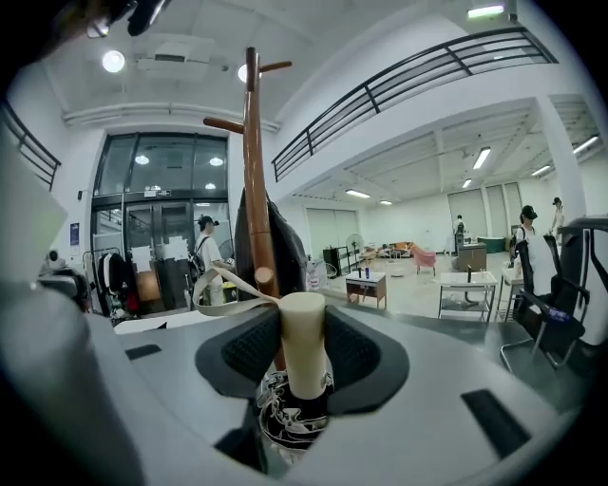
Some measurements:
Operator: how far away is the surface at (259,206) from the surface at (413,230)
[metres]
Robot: 6.241 metres
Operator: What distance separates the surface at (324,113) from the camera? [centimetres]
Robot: 224.1 centimetres
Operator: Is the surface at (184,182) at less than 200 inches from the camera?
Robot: yep
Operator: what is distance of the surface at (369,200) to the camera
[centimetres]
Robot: 512.1 centimetres
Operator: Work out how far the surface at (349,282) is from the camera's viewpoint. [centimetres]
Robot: 226.2 centimetres
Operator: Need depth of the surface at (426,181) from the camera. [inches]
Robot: 120.1 inches
